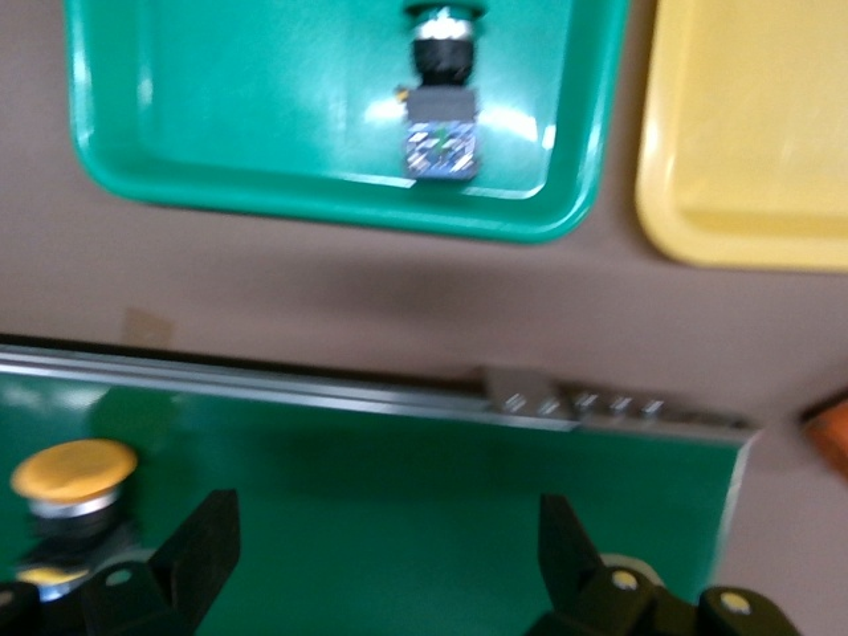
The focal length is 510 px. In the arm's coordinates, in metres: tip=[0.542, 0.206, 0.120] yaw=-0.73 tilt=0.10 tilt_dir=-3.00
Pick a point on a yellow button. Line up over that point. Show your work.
Yellow button: pixel (74, 471)
Spot straight below the gripper: (409, 434)
Offset right in the picture ≈ -0.140 m
Offset up in the picture ≈ -0.011 m
Picture right, in the arm's axes = (cos(yaw), sin(yaw)) = (cos(-0.73), sin(-0.73)) = (0.745, -0.667)
Picture up, in the arm's axes = (-sin(yaw), cos(yaw)) = (0.667, 0.745)
Move = offset right × picture right + offset up × picture up = -0.140 × (0.745, -0.667) + (-0.011) × (0.667, 0.745) = (-0.112, 0.085) m
New position = tip + move = (0.542, 0.206) + (-0.112, 0.085) = (0.430, 0.291) m
Length of the move = √((-0.112)² + 0.085²) = 0.141 m
Lined up to begin with (within 0.02 m)? 0.141 ≥ 0.02, so no
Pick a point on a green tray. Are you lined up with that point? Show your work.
Green tray: pixel (257, 106)
Spot straight below the gripper: (409, 434)
Offset right in the picture ≈ -0.081 m
Offset up in the picture ≈ 0.149 m
Picture right, in the arm's axes = (cos(yaw), sin(yaw)) = (cos(-0.73), sin(-0.73)) = (0.745, -0.667)
Picture up, in the arm's axes = (-sin(yaw), cos(yaw)) = (0.667, 0.745)
Move = offset right × picture right + offset up × picture up = -0.081 × (0.745, -0.667) + 0.149 × (0.667, 0.745) = (0.039, 0.165) m
New position = tip + move = (0.542, 0.206) + (0.039, 0.165) = (0.581, 0.371) m
Length of the move = √(0.039² + 0.165²) = 0.170 m
Lined up (within 0.02 m)? 0.170 ≥ 0.02, so no
